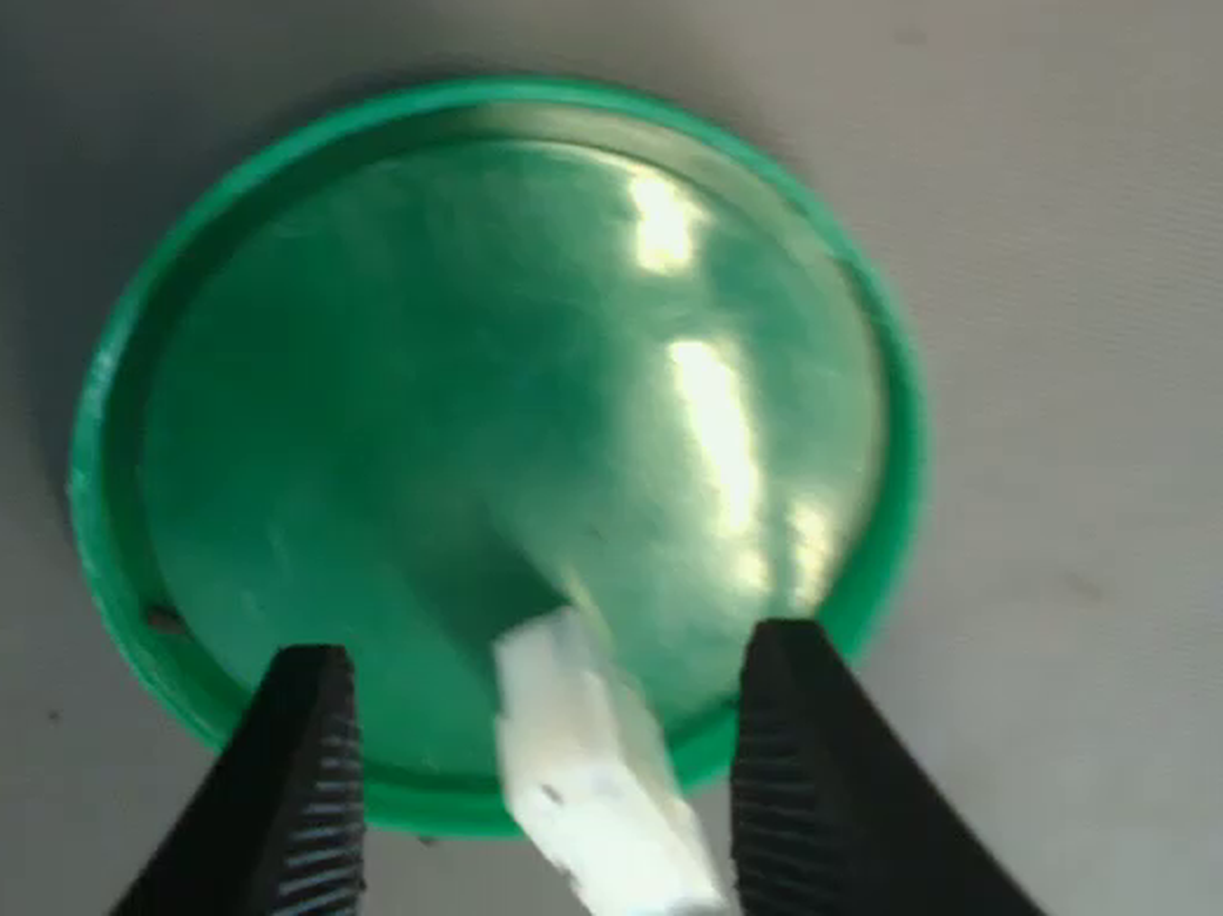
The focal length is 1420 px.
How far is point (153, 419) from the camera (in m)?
0.150
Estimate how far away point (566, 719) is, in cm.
14.7
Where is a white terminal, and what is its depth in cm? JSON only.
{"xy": [590, 776], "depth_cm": 14.1}
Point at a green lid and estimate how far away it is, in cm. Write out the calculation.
Position in the image: (428, 379)
Edges: (134, 280), (866, 627)
Apparent size = √((866 - 134)² + (627 - 280)²) = 810 px
Physical size ≈ 9.0 cm
Depth = focal length × physical size / apparent size = 1420 × 9.0 / 810 = 15.8 cm
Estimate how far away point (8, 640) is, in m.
0.161
